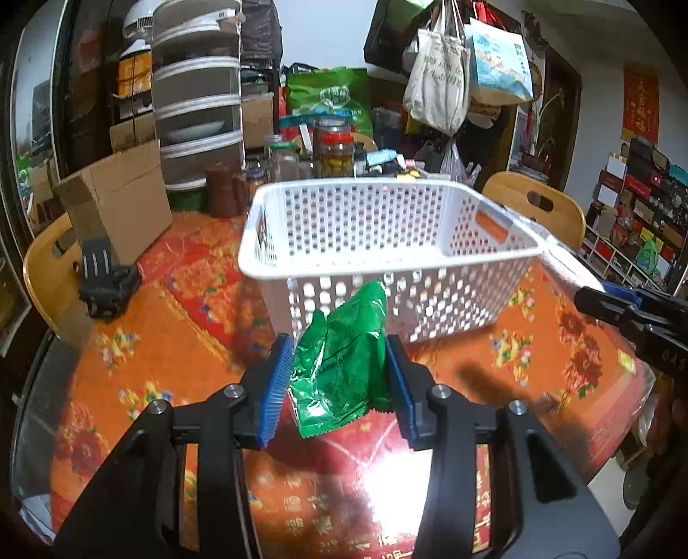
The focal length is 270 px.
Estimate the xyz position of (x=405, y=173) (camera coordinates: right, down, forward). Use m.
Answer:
(0.195, -0.281, 0.703)

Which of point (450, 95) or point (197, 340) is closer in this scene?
point (197, 340)

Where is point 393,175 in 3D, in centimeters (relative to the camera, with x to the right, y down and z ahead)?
(15.6, -26.6, 68.1)

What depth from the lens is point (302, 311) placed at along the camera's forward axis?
0.20 m

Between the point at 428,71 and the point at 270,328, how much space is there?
96.4cm

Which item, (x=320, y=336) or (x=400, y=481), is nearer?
(x=320, y=336)

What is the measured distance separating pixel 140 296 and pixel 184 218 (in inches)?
11.32

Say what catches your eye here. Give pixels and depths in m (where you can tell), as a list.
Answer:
- white perforated basket (387, 258)
- black clamp (108, 280)
- crinkled green foil packet (340, 366): 0.110 m
- cardboard box (116, 198): 0.321 m
- round table (172, 353): 0.253 m

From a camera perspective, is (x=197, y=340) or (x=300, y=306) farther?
(x=197, y=340)

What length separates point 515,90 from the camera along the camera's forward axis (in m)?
0.61

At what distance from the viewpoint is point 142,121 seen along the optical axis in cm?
72.2

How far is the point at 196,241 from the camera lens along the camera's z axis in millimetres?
458

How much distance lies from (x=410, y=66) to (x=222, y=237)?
3.053 ft

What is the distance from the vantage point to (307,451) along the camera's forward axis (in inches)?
7.26

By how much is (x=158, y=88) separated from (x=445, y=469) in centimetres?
74.2

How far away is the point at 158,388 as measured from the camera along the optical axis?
0.21m

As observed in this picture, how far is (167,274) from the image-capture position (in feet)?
1.22

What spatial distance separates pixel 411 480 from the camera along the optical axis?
0.16 meters
